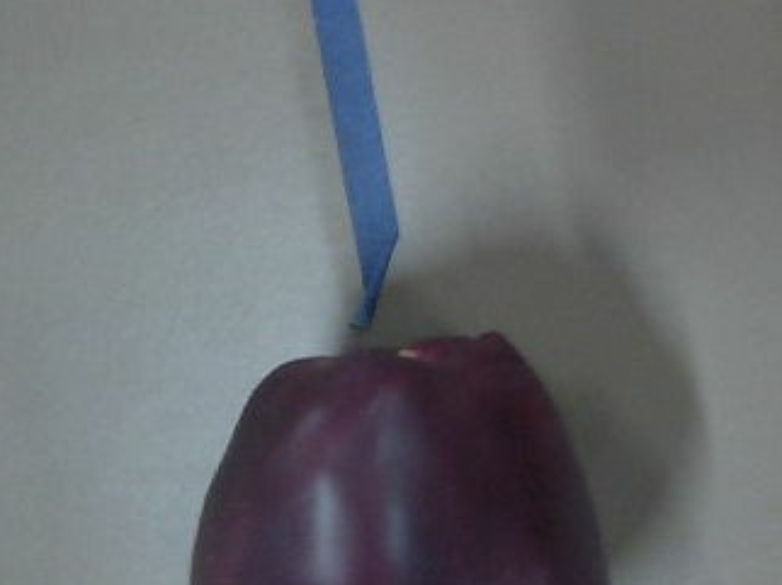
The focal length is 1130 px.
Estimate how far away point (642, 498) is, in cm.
24.0
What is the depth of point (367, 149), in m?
0.24
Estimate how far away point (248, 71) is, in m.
0.24
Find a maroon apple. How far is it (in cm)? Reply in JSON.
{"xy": [401, 583], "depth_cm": 19.2}
